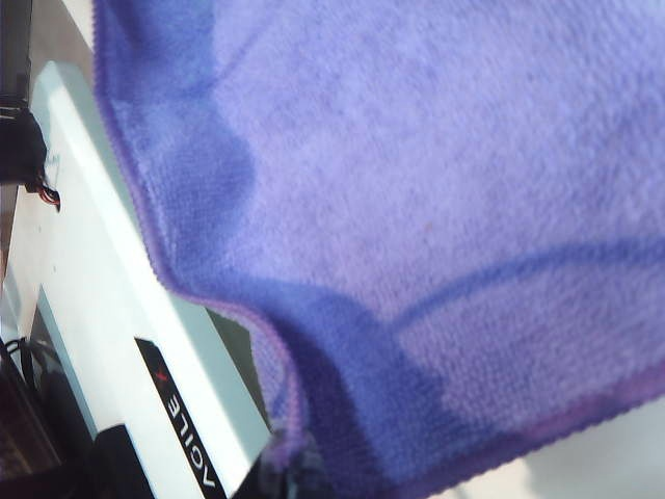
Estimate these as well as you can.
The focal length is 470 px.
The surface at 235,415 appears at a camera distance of 11.0 inches.
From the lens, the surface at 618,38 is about 4.0 inches away.
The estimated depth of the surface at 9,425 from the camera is 15.3 inches.
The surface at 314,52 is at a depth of 6.1 inches.
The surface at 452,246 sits 5.0 inches from the camera.
